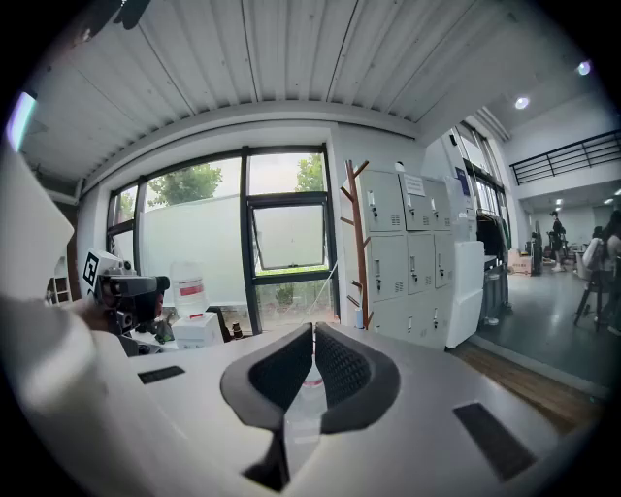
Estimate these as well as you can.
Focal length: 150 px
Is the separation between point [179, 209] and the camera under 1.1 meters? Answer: no
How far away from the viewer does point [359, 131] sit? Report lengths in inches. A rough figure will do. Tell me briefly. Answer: Seen from the camera, point [359, 131] lies at a depth of 55 inches.
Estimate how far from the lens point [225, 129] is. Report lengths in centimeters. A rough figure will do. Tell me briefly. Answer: The camera is separated from point [225, 129] by 122 centimeters.
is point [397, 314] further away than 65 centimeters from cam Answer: yes
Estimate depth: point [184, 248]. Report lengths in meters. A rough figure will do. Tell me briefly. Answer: In camera coordinates, point [184, 248] has a depth of 1.45 meters.
